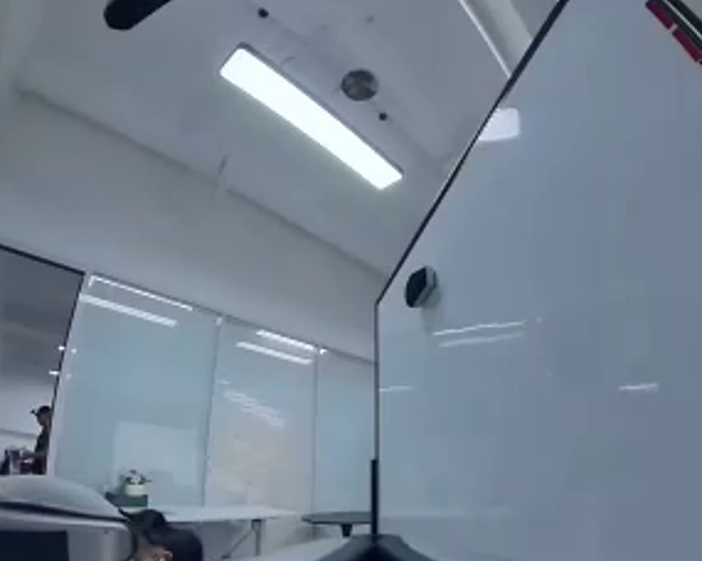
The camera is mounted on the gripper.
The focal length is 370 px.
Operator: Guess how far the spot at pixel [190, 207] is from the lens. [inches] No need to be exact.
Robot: 118 in
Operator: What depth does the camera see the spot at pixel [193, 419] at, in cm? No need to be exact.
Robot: 258 cm
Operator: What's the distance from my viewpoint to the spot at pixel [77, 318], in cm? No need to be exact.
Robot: 226 cm
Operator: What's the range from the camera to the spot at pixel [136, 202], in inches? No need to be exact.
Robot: 107 in
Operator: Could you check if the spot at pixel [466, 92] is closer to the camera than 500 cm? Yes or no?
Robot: Yes
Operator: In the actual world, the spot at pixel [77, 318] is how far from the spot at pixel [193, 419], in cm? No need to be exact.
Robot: 111 cm
